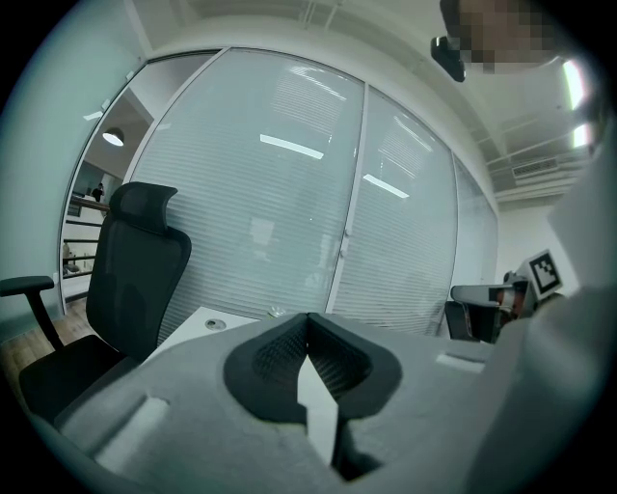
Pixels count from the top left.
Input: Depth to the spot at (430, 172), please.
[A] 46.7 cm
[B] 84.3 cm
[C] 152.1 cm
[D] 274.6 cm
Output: B
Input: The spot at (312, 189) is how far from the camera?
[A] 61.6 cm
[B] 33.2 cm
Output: A
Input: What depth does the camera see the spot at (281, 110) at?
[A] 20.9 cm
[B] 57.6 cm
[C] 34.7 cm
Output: B
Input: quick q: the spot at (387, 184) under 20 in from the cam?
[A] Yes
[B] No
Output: B
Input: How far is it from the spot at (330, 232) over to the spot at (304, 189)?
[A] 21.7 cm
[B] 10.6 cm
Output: A
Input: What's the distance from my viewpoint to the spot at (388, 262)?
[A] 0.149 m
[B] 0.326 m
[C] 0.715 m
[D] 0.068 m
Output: C
